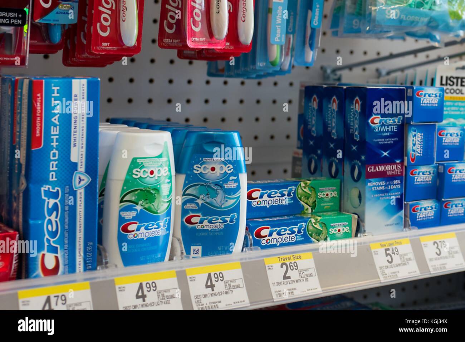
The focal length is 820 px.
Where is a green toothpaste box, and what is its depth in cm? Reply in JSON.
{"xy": [300, 229], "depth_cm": 99.7}
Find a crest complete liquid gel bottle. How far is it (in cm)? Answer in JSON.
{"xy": [139, 198], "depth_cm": 87.4}
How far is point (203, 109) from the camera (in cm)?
124.2
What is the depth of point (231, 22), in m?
0.964
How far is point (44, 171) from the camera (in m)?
0.821
